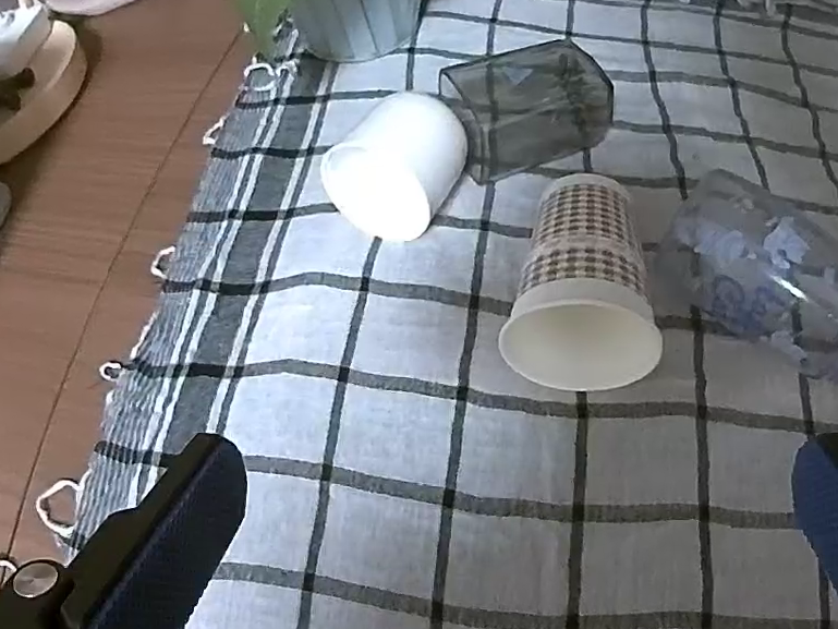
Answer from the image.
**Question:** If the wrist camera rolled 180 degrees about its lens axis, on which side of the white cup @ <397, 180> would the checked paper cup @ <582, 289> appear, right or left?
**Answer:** left

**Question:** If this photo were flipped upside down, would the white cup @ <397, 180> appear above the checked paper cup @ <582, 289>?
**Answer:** no

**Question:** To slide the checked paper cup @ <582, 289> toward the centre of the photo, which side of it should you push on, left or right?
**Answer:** right

